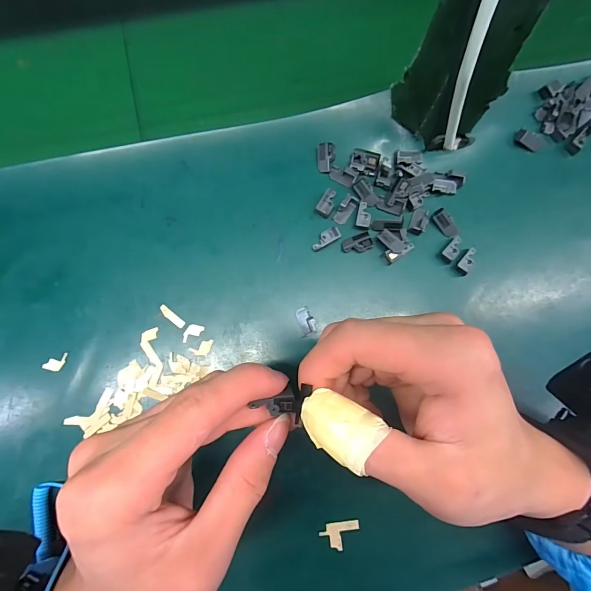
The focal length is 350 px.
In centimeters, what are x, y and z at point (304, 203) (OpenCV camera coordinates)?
(0.7, -7.2, 27.1)

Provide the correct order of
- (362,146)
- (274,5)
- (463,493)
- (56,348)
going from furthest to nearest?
(274,5) → (362,146) → (56,348) → (463,493)

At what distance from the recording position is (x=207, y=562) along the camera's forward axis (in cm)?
12.9

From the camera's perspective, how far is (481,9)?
173 millimetres

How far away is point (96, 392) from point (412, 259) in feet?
0.818

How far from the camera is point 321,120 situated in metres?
0.274

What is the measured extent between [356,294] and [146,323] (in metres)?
0.157

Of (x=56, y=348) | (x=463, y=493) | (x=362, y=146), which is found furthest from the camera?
(x=362, y=146)

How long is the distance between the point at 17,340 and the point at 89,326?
50mm

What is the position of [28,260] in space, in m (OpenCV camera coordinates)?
(-0.198, -0.026, 0.257)

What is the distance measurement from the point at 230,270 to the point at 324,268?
0.071 m

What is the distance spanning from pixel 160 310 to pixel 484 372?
8.30 inches

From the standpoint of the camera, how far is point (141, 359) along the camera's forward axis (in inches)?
9.73

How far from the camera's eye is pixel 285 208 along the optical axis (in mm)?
270

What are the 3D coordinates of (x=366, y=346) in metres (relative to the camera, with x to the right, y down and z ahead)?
(0.029, 0.021, 0.140)

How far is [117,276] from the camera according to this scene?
256mm

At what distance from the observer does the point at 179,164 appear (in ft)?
0.888

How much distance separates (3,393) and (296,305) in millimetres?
213

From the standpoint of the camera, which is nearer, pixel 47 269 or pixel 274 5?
pixel 47 269

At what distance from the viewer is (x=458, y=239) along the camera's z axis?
26.7 cm

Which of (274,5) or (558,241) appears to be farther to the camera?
(274,5)

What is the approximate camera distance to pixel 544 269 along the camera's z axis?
27.0 cm

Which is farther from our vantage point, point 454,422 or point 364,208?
point 364,208
